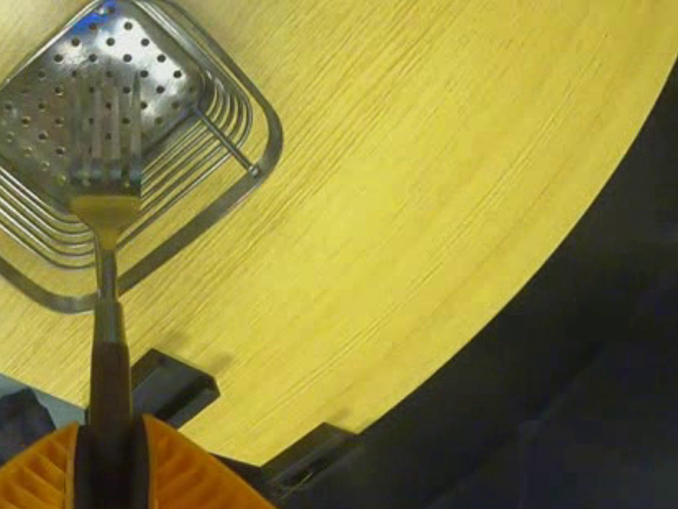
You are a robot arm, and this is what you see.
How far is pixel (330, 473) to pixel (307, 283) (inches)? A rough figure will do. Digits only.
8
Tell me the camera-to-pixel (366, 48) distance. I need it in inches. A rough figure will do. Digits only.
10
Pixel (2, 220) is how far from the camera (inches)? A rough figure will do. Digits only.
8
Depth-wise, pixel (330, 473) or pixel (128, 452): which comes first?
pixel (128, 452)
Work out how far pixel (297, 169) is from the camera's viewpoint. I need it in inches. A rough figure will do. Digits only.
11
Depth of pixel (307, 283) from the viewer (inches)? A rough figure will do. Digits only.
13
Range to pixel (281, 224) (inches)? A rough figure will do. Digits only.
11
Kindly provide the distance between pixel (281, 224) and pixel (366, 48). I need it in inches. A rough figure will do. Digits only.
5
